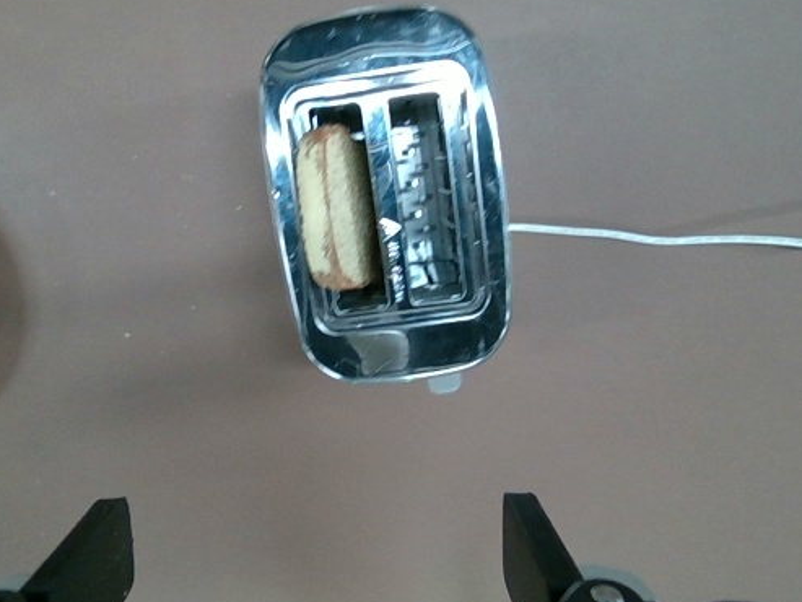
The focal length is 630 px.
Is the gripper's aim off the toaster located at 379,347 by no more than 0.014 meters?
No.

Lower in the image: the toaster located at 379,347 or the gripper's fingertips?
The gripper's fingertips are lower in the image.

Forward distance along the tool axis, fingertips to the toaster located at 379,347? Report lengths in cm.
The toaster located at 379,347 is 27.2 centimeters ahead.

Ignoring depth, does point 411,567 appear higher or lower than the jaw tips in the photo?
Point 411,567 is lower in the photo.

